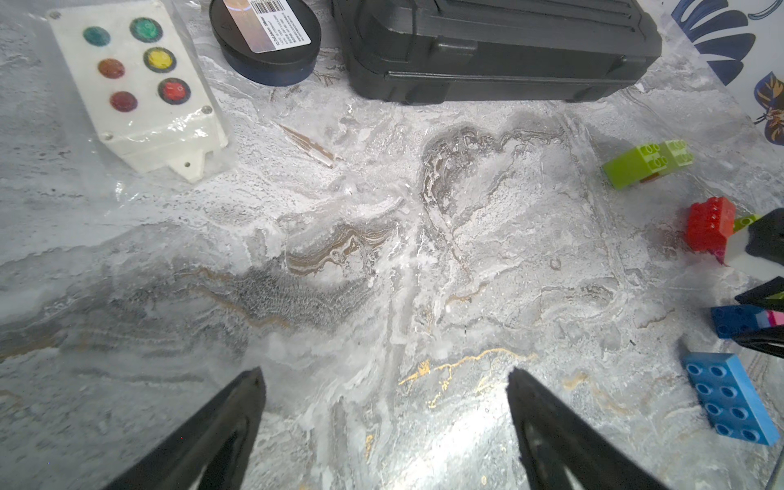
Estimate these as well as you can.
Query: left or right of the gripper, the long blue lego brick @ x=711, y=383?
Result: Right.
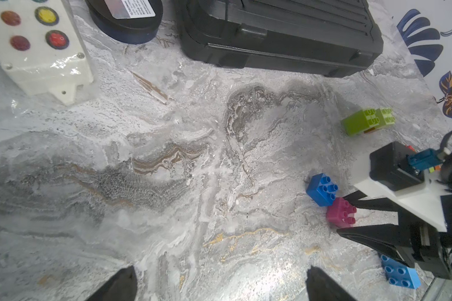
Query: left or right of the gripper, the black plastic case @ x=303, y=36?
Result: Right.
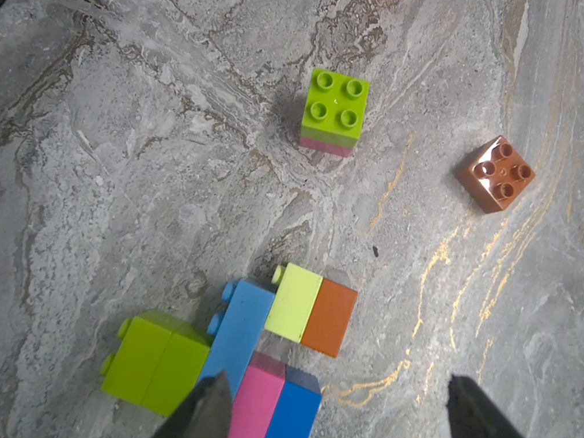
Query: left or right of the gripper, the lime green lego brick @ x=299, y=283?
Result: Left.
